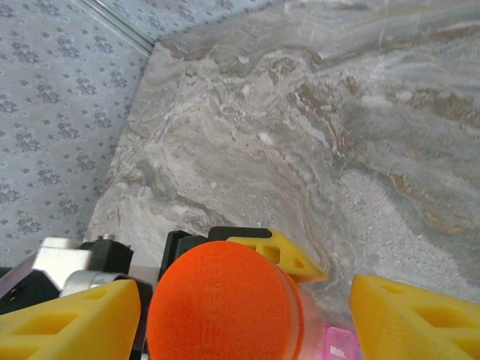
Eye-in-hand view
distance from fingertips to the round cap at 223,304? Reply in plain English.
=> The round cap at 223,304 sits 8 millimeters from the gripper's fingertips.
